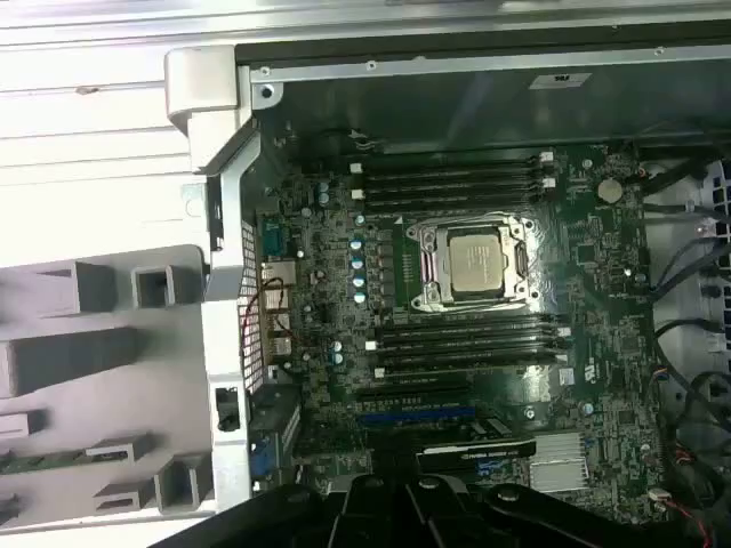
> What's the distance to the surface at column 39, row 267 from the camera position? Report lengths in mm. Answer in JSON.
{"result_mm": 326}
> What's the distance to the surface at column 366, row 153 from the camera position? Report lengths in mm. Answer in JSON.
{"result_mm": 356}
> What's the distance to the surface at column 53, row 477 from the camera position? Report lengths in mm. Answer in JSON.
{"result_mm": 354}
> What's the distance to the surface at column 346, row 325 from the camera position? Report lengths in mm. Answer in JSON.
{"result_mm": 355}
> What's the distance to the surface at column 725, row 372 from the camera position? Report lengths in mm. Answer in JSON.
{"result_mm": 353}
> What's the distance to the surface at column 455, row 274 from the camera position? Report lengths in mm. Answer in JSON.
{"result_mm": 351}
